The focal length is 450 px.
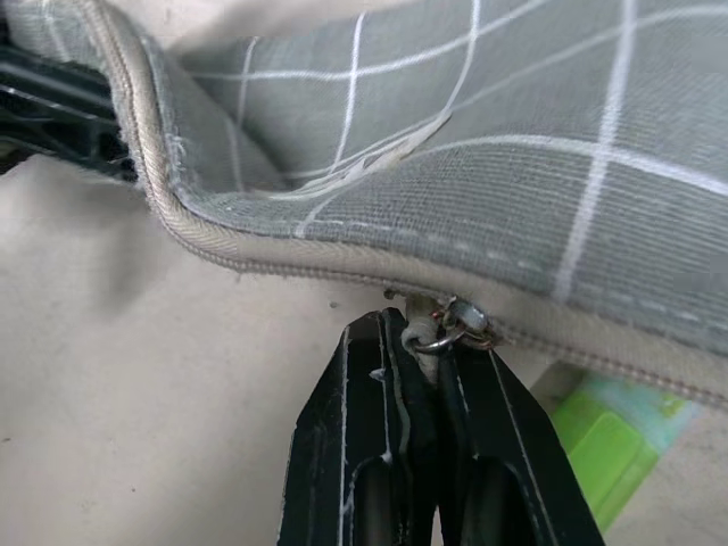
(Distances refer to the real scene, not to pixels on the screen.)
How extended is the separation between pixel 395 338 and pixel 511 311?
2.0cm

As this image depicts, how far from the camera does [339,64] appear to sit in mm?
149

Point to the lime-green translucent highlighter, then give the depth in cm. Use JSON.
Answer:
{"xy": [613, 438], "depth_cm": 11.5}

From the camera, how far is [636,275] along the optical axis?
56 millimetres

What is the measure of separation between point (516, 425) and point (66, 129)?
118mm

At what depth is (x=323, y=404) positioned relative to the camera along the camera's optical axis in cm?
6.4

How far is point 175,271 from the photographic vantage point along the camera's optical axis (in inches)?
6.20

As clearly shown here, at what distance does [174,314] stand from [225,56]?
90mm

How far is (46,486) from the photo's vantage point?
0.139 metres

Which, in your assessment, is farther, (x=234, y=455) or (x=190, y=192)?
(x=234, y=455)

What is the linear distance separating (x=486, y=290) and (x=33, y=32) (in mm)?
116

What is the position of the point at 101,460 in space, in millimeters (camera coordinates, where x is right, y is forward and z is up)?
(-81, 140, -59)

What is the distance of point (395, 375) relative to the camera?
0.219 feet

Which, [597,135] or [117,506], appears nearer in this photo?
[597,135]

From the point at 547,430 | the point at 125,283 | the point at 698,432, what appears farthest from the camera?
the point at 125,283

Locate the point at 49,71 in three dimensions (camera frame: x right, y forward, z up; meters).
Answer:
(-0.072, 0.103, 0.047)

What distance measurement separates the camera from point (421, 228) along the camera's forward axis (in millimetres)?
61

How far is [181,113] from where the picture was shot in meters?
0.088
